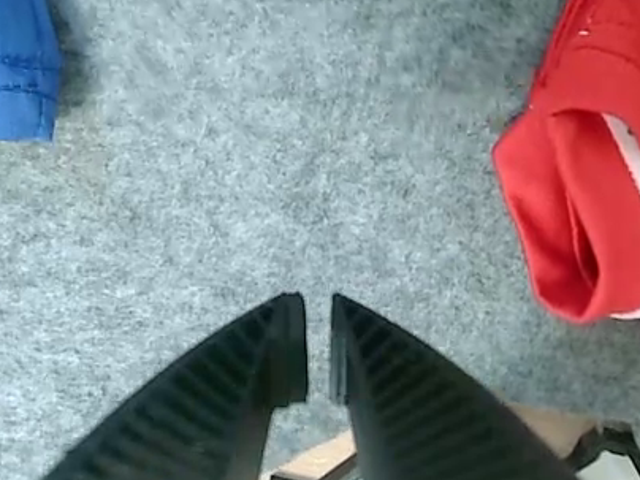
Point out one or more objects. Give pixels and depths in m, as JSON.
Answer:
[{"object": "worktop", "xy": [240, 133], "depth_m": 0.154}]

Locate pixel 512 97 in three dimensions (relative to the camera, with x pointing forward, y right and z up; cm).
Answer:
(15.3, 4.2, 3.1)

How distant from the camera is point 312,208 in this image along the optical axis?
165 millimetres

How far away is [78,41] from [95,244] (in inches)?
1.88

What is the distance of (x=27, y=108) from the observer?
0.434ft

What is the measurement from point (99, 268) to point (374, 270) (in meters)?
0.065

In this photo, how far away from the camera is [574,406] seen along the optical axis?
203mm

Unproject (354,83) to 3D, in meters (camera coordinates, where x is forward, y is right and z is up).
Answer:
(0.150, 0.007, 0.033)

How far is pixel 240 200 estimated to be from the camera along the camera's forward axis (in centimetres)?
16.3

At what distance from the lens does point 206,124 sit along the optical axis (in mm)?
153

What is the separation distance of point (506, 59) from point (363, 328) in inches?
2.64

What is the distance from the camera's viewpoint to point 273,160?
0.519 ft

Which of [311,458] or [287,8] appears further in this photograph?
[311,458]

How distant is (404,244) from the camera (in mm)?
172

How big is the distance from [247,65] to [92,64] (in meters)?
0.031

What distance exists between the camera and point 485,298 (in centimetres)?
18.2
